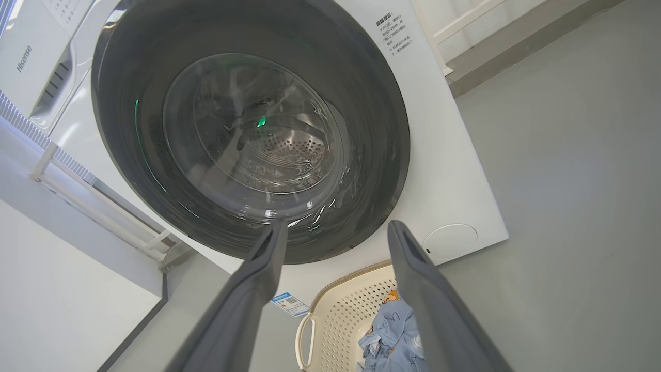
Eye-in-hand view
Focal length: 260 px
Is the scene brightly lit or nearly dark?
brightly lit
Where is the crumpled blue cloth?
in the cream basket
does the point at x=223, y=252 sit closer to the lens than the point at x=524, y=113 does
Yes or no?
yes
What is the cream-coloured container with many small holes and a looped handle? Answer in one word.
basket
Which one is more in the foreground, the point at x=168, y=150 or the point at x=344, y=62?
the point at x=344, y=62
